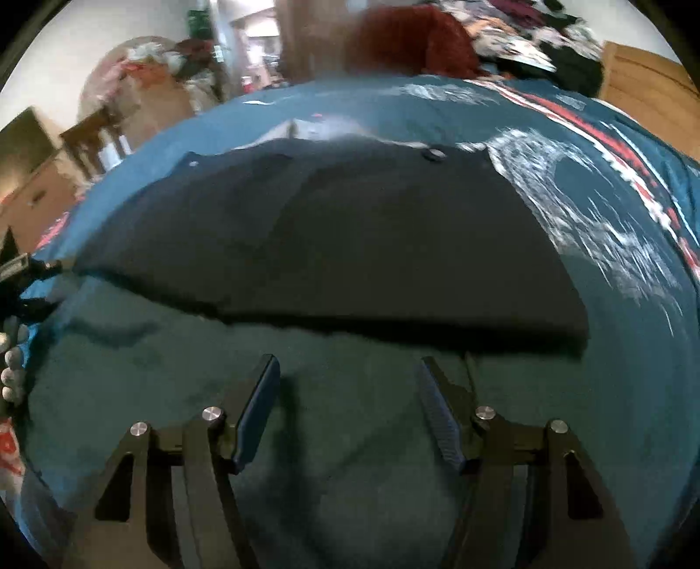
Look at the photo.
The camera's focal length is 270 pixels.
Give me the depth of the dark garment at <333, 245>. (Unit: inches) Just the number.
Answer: 7.5
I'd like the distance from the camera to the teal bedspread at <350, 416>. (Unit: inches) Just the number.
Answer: 4.7
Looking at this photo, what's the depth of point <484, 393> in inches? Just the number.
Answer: 4.7
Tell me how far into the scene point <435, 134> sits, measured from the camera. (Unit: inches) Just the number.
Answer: 13.2
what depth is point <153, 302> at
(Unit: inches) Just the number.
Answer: 7.3
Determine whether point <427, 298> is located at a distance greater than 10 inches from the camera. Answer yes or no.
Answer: No
